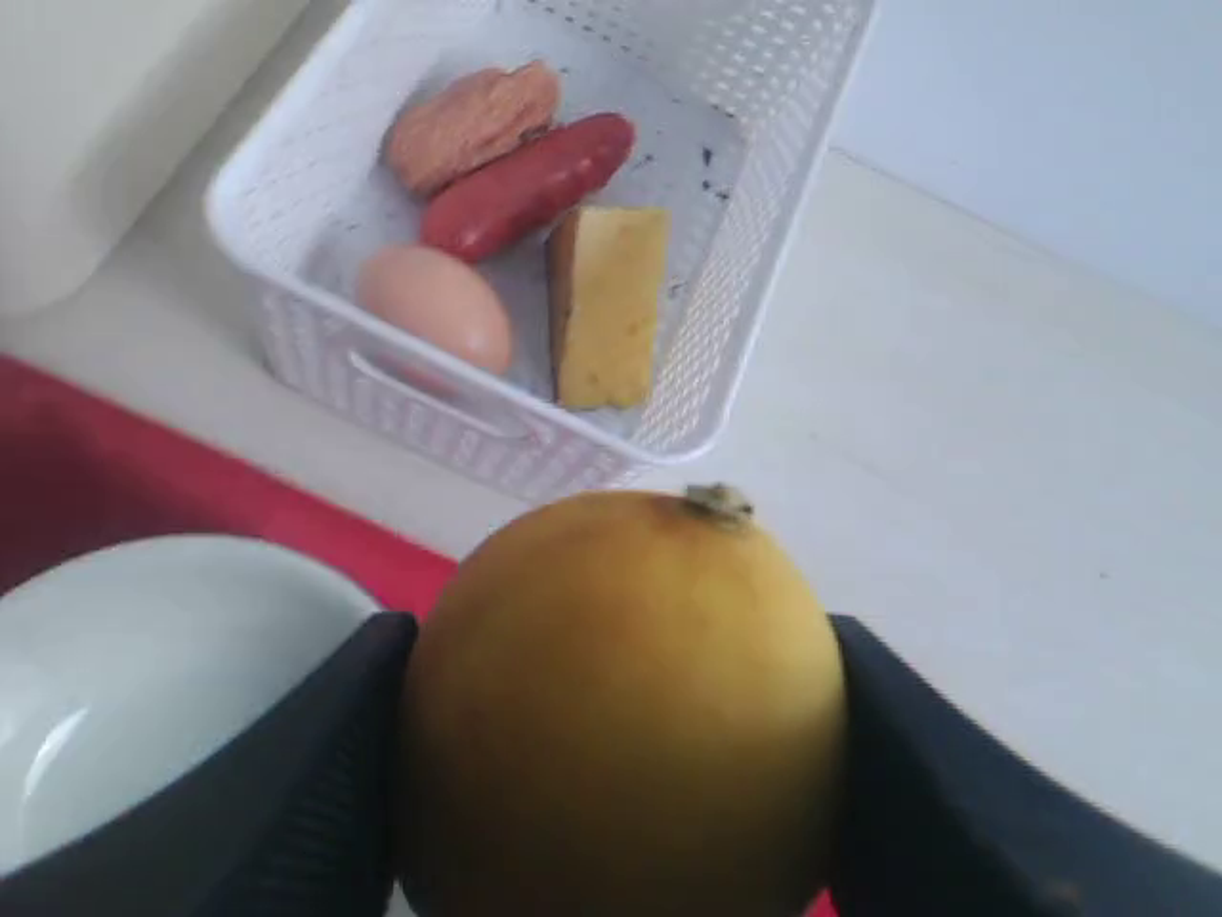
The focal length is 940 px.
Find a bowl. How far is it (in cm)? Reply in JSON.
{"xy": [134, 669], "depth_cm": 25.5}
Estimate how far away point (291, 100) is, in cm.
25.5
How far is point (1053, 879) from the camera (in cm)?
6.5
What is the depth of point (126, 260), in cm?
31.6
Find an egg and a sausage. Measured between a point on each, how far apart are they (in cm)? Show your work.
Egg: at (436, 308), depth ≈ 29.3 cm
Sausage: at (526, 186), depth ≈ 33.2 cm
Gap across the image ≈ 5.4 cm
Depth gap = 33.2 - 29.3 = 3.9 cm
Straight-line distance = √(gap across the image² + depth gap²) = √(5.4² + 3.9²) = 6.7 cm
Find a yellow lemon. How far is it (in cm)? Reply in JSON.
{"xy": [629, 698], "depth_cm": 8.7}
